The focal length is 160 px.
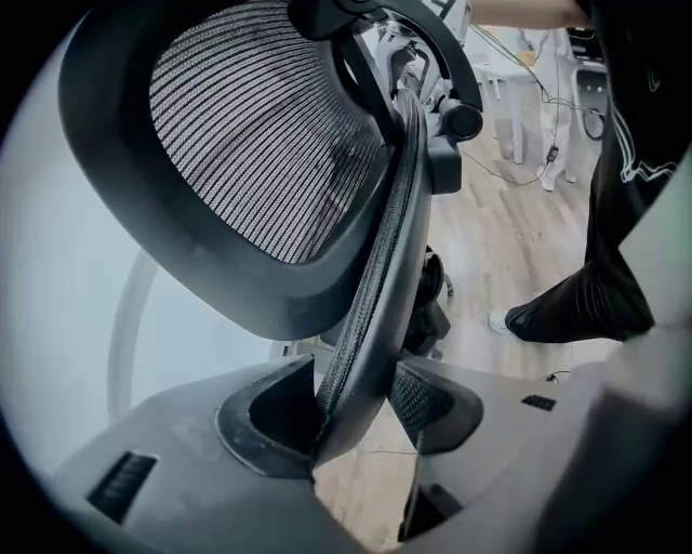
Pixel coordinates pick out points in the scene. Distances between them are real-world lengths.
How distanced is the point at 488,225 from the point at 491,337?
2.268 ft

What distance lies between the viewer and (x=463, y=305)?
0.798 metres

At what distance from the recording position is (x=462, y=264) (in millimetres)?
879

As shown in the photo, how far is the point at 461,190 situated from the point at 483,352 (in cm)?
114.2

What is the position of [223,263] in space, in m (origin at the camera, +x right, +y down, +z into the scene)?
(-0.091, -0.009, 0.103)

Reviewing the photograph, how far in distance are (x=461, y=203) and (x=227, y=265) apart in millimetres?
1400

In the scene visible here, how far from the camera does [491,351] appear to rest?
61.9 centimetres

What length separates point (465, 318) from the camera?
0.765 m

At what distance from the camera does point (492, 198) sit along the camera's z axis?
0.863m

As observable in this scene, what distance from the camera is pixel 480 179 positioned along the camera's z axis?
959 millimetres

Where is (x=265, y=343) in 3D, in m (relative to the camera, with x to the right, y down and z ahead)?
(-0.283, 0.236, 0.509)

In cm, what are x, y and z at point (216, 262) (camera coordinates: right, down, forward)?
(-9.6, -1.0, 10.1)

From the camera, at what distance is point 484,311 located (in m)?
0.714

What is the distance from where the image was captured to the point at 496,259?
753 millimetres

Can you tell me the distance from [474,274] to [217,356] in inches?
73.53

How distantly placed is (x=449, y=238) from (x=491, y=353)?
742mm

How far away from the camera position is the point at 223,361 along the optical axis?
102.2 centimetres
